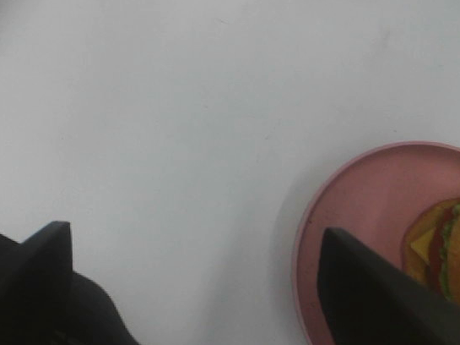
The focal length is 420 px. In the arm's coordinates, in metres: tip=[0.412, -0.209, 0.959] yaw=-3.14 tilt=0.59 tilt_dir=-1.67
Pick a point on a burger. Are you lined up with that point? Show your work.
Burger: at (450, 249)
Going straight down, the gripper lands at: (176, 244)
Error right in the image ≈ 0.172 m
Error up in the image ≈ -0.001 m
Image right, in the arm's axes = (cos(yaw), sin(yaw)) = (cos(-3.14), sin(-3.14)) = (-1.000, -0.002)
Image up, in the arm's axes = (-sin(yaw), cos(yaw)) = (0.002, -1.000)
Move = error right × image right + error up × image up = 0.172 × (-1.000, -0.002) + (-0.001) × (0.002, -1.000) = (-0.172, 0.001) m
Goal = tip + move = (0.412, -0.209) + (-0.172, 0.001) = (0.240, -0.208) m
Length of the move = √((-0.172)² + 0.001²) = 0.172 m
Lined up (within 0.02 m)? 0.172 ≥ 0.02, so no
